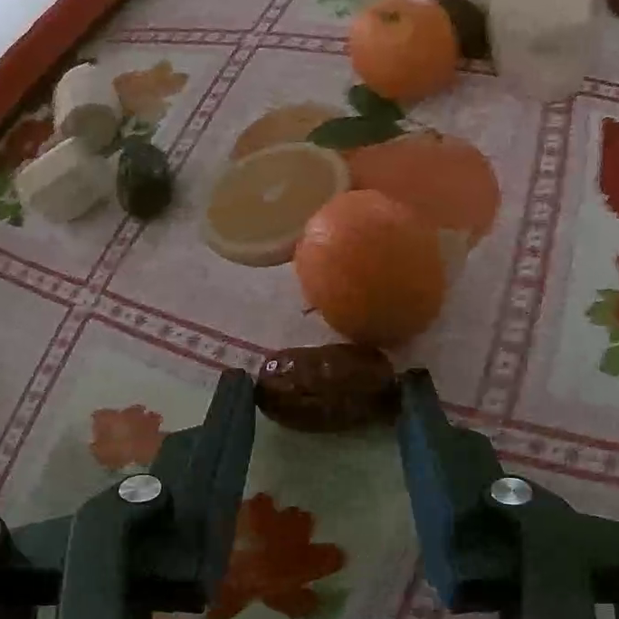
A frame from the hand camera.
Viewing this photo on a small screen that starts at the top and scrolls down, which of the dark brown fruit at (328, 387) or the orange at (371, 268) comes into view last?
Answer: The dark brown fruit
After mirroring the image left-to-right, which would appear higher, the orange at (371, 268) or the dark brown fruit at (328, 387)?
Answer: The orange
